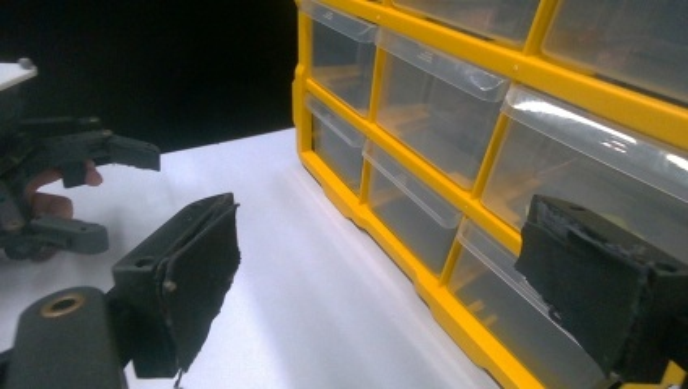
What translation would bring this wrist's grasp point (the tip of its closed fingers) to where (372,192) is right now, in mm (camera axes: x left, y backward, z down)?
(-20, -242, -8)

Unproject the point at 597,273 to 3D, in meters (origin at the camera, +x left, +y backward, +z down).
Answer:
(-0.052, -0.071, 0.016)

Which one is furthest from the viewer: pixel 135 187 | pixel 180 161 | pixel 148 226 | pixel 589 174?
pixel 180 161

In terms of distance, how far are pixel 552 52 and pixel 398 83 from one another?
12.0 cm

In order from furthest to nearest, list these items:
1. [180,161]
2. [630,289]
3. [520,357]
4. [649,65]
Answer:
[180,161] > [520,357] > [649,65] > [630,289]

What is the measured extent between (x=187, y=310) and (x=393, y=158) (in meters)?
0.245

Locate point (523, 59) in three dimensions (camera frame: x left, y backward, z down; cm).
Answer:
(-9.3, -18.1, -7.0)

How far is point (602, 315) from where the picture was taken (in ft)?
0.232

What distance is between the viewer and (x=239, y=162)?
1.531 feet

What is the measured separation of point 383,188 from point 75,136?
262mm

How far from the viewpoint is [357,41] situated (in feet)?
0.916

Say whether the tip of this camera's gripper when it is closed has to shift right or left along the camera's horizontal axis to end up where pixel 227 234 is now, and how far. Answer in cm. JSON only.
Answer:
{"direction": "left", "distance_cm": 3.7}

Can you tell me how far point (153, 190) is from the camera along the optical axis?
1.347 feet

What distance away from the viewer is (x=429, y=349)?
0.916ft

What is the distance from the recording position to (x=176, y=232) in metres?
0.074

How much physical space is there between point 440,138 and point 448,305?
0.135 meters

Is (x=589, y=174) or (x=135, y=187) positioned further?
(x=135, y=187)

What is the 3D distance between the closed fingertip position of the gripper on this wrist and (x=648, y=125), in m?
0.124

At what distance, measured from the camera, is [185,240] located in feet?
0.237

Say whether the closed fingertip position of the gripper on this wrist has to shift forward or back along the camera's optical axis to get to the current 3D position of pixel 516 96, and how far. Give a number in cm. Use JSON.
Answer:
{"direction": "forward", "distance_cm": 7.0}

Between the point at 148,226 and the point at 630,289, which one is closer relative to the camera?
the point at 630,289

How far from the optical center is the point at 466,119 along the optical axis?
22.8cm

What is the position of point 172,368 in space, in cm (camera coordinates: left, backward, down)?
(3.3, -6.8, 3.4)

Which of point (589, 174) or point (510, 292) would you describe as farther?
point (510, 292)

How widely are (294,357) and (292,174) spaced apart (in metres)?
0.240

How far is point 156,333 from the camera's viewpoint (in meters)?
0.065

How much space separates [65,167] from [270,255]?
7.25 inches
